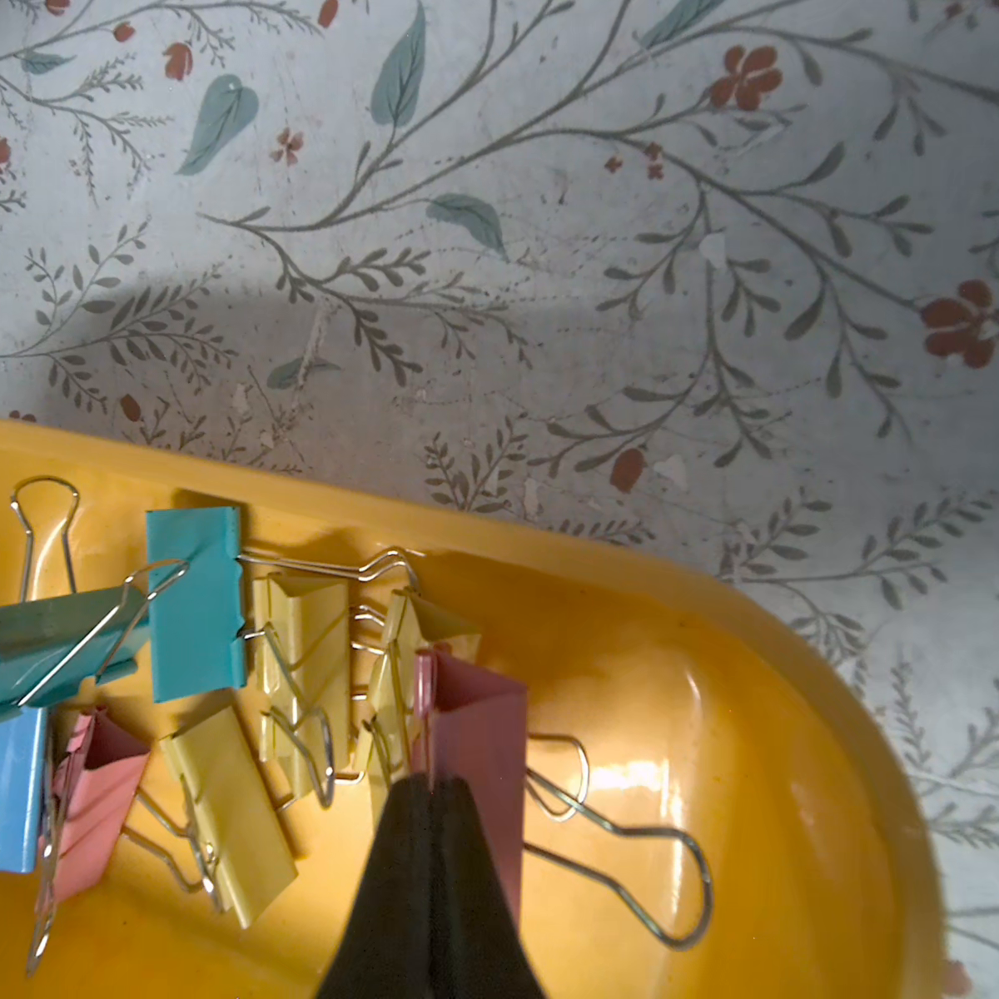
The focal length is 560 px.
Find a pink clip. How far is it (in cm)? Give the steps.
Pixel: (102, 767)
Edge pixels: (58, 797), (124, 823)
Span in pixels = sqrt((124 - 58)**2 + (823 - 797)**2) = 71 px
Physical span ~ 2.2 cm
Distance from the camera = focal length * physical span / span in pixels = 560 * 2.2 / 71 = 17.4 cm
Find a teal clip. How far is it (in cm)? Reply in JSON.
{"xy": [196, 622], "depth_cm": 16.0}
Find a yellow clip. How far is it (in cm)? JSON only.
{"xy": [207, 751], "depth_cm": 16.2}
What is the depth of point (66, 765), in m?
0.17
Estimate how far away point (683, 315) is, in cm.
14.3
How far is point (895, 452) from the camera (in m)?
0.13
